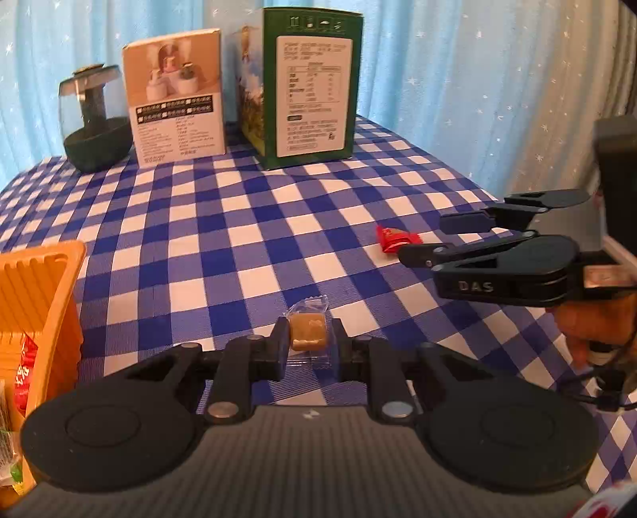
Input: Estimate depth: point x=388, y=119. Use a full sentence.
Output: From the look of it, point x=388, y=119 is 69.9 centimetres from the camera.
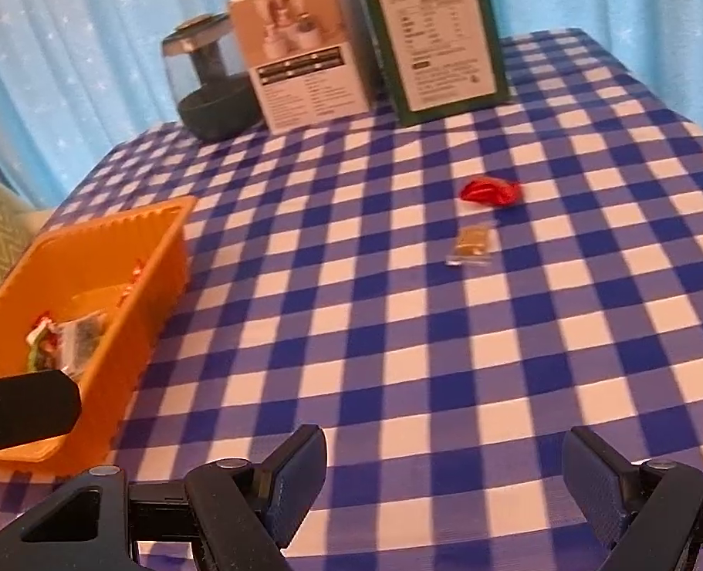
Input: Estimate depth: point x=19, y=167. Use a full sentence.
Output: From the look of it, point x=19, y=167 is 142.1 centimetres from the camera.
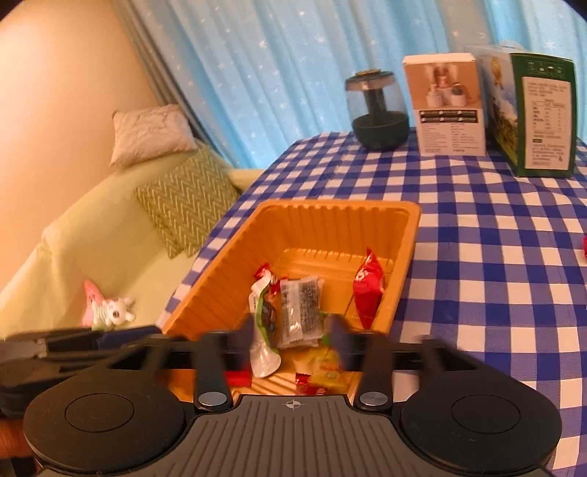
Input: Estimate depth: point x=517, y=333. Use a full sentence.
Output: From the look of it, point x=517, y=333 is 18.2 centimetres from the camera.
